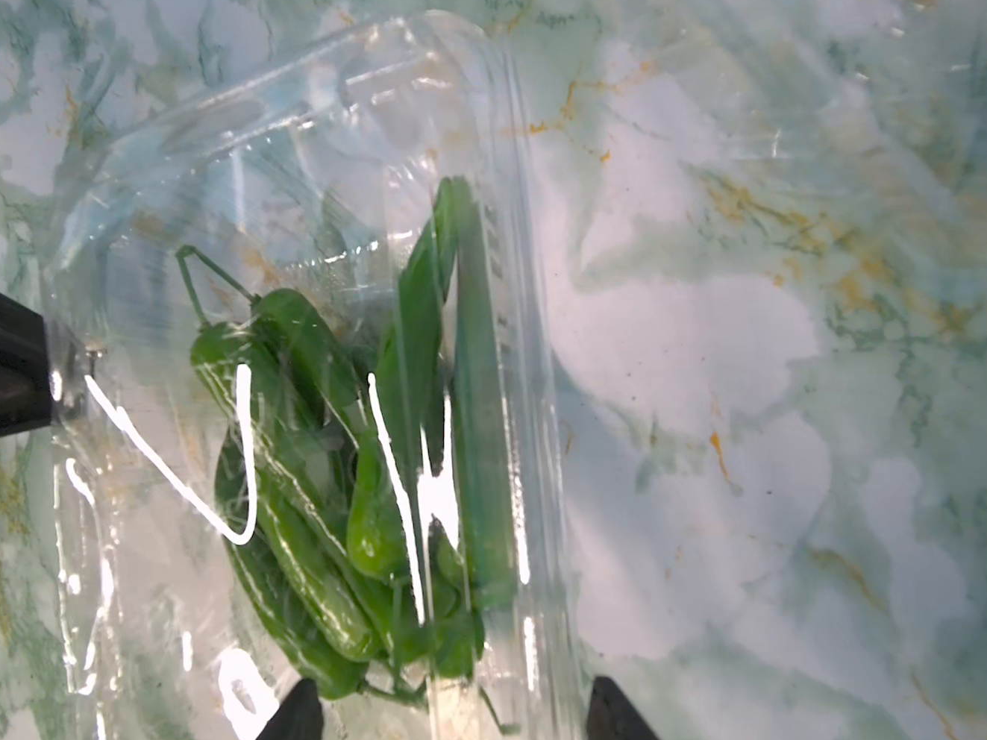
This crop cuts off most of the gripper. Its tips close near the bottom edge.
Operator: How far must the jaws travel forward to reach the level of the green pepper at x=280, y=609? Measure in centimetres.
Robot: 4.7 cm.
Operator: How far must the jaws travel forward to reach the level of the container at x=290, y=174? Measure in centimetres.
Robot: 13.5 cm.
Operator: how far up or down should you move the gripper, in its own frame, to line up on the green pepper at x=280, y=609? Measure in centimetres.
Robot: Down 2.5 cm.
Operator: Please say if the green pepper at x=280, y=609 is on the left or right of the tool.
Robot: Left.
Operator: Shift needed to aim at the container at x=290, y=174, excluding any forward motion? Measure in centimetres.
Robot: Left 5.4 cm; up 8.2 cm.
